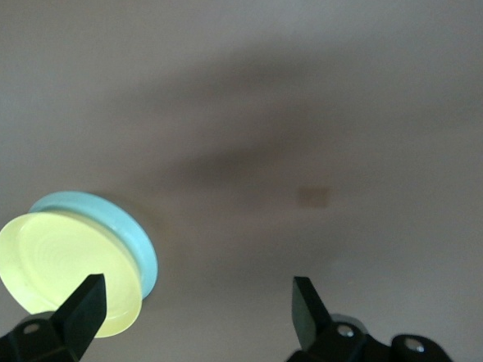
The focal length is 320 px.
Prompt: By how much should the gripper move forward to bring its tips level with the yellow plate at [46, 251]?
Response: 21 cm

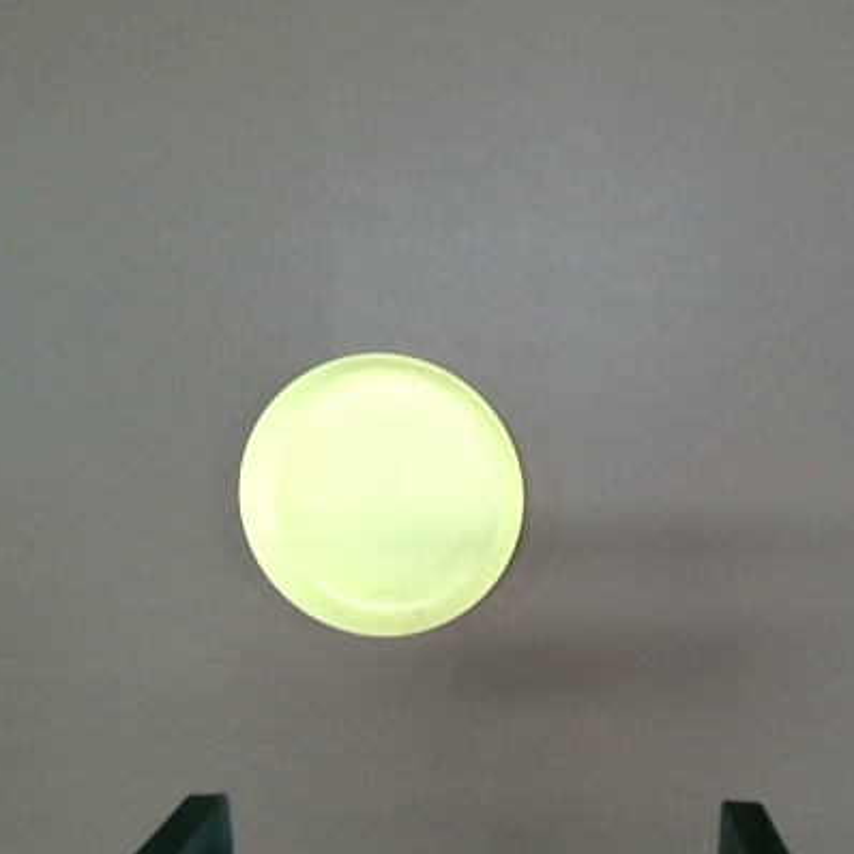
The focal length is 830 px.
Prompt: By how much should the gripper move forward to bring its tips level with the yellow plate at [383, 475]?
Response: 40 cm

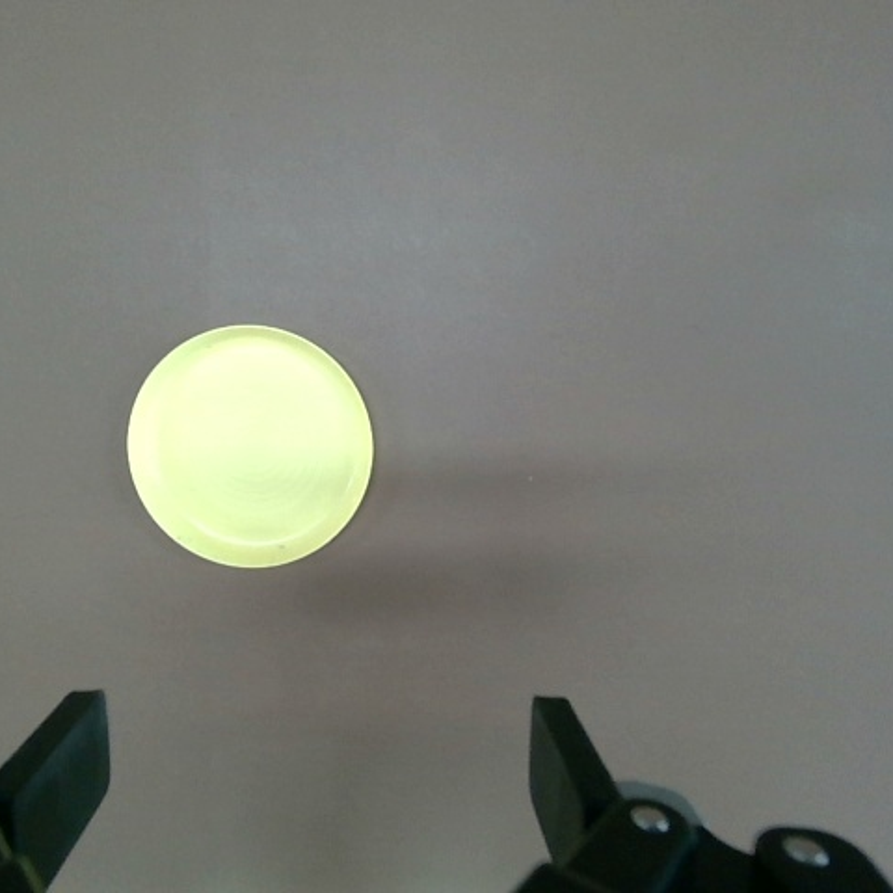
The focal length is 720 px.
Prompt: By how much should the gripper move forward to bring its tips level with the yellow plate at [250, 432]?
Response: 40 cm

